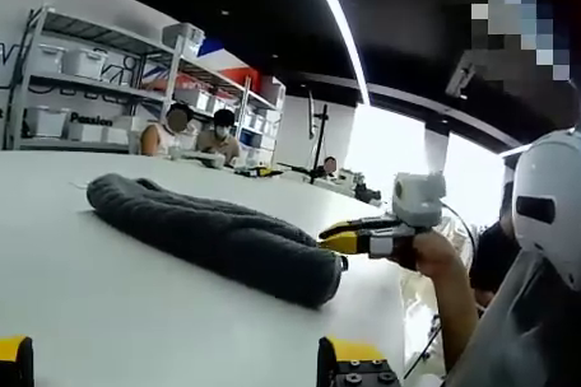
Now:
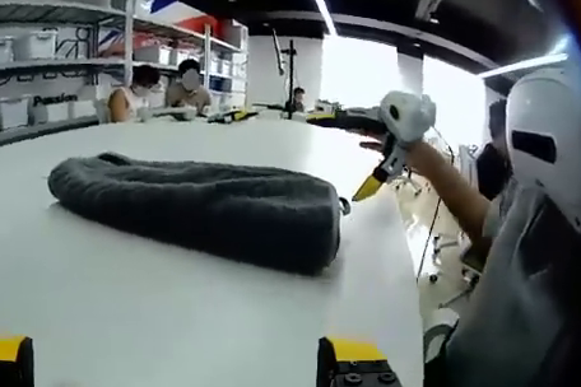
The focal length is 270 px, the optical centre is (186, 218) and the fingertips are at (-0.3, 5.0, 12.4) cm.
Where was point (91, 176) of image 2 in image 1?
[129, 192]
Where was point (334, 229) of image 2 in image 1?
[336, 269]
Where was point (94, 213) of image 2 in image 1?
[125, 224]
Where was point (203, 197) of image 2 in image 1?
[229, 227]
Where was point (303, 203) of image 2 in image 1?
[312, 246]
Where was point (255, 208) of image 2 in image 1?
[271, 241]
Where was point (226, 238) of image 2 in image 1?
[242, 264]
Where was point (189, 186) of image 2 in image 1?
[220, 214]
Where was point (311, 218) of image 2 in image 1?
[318, 254]
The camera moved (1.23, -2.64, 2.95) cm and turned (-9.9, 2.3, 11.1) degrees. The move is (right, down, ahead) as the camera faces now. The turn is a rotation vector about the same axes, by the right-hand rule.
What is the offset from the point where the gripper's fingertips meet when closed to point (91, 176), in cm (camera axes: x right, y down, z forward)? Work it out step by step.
Same point in image 1: (129, 192)
Lens distortion: too large to triangulate
Depth by eye ≈ 31.1 cm
Right of the camera ≈ -11.6 cm
Down from the camera ≈ -5.1 cm
Offset = (right, down, depth) − fingertips = (-11.6, -5.1, 31.1) − (-0.3, 5.0, 12.4) = (-11.3, -10.1, 18.7) cm
Would closing now pinch that exact spot? no
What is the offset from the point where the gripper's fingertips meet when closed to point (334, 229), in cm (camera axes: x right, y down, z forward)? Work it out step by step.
Same point in image 1: (336, 269)
Lens distortion: too large to triangulate
Depth by eye ≈ 20.0 cm
Right of the camera ≈ 12.3 cm
Down from the camera ≈ 0.9 cm
Offset = (right, down, depth) − fingertips = (12.3, 0.9, 20.0) − (-0.3, 5.0, 12.4) = (12.6, -4.1, 7.6) cm
Would closing now pinch that exact spot? no
